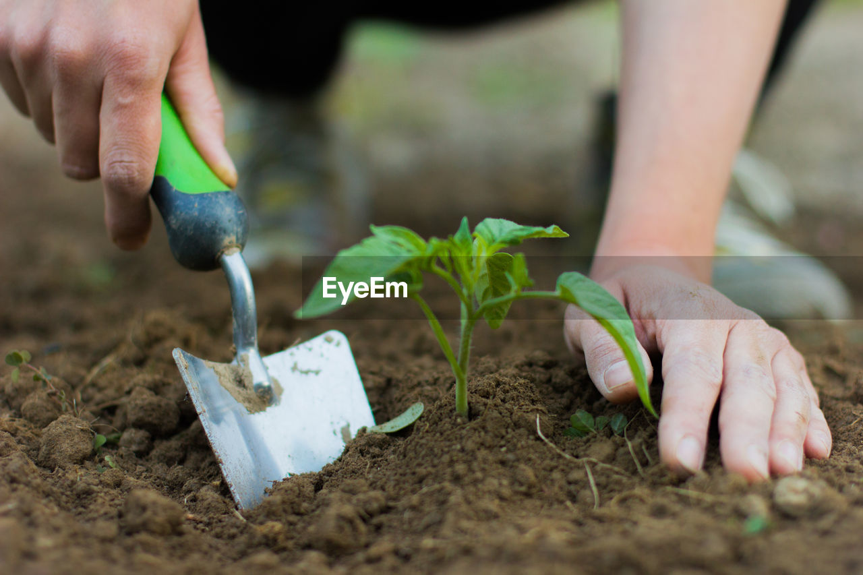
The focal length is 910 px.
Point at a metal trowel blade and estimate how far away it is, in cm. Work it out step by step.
Position in the image: (284, 422)
Edges: (210, 443), (361, 383)
Size in the image = sqrt((361 - 210)^2 + (443 - 383)^2) = 162 px
Real size ≈ 7.5 cm
Distance from the camera = focal length * real size / size in the image = 910 * 7.5 / 162 = 42.1 cm
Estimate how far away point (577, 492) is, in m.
0.352
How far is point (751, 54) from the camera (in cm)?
50.4
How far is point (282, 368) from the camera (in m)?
0.444
